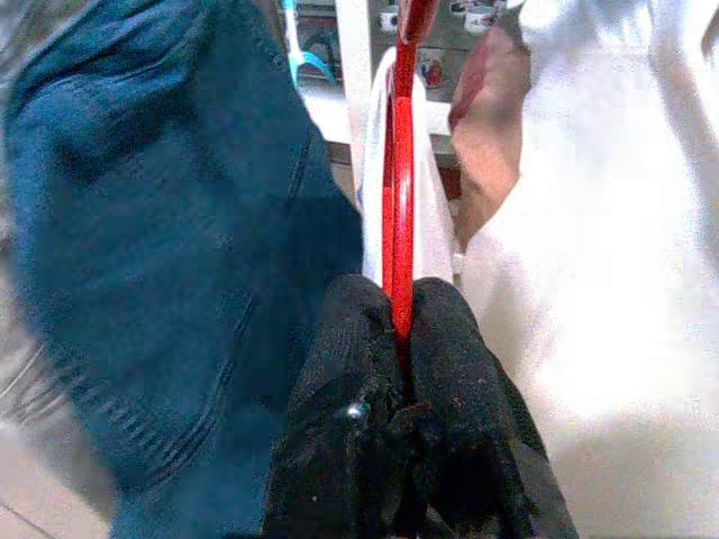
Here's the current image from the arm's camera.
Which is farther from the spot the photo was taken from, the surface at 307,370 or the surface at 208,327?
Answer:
the surface at 208,327
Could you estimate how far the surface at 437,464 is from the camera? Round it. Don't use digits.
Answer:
two inches
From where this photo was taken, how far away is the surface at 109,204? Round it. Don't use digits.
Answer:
nine inches
